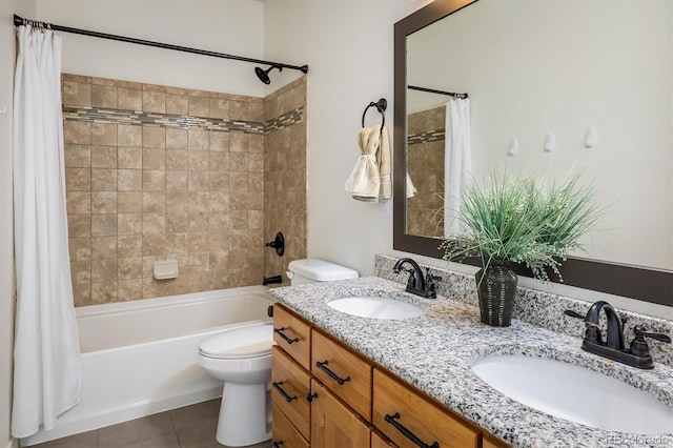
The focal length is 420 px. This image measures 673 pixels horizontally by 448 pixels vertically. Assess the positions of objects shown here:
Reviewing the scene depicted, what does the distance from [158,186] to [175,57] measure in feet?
3.13

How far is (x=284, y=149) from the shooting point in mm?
3062

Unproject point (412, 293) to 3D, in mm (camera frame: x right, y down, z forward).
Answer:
(299, 274, 1643)

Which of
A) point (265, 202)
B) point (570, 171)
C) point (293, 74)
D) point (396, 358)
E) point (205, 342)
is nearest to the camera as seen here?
point (396, 358)

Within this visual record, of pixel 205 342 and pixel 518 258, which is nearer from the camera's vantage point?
pixel 518 258

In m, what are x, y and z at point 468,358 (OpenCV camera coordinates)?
(0.32, 0.32, 1.01)

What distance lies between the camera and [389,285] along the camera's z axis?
1813mm

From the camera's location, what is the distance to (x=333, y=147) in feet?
7.97

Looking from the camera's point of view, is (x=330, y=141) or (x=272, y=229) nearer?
(x=330, y=141)

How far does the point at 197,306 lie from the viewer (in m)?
3.16

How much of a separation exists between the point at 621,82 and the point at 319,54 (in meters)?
1.82

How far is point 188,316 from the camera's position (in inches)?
123

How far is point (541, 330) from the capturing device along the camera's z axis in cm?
122

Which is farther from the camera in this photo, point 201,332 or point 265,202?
point 265,202

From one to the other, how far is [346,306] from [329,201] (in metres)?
0.94

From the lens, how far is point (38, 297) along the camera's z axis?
2.09m

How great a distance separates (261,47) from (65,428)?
2923 millimetres

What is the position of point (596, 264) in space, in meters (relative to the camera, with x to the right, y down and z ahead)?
(0.72, 0.11, 1.16)

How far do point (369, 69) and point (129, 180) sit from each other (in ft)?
6.19

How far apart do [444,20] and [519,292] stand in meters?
1.09

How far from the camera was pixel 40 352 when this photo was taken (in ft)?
6.89

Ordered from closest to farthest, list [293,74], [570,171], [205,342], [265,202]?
[570,171] < [205,342] < [293,74] < [265,202]

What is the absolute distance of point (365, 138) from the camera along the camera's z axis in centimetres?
196
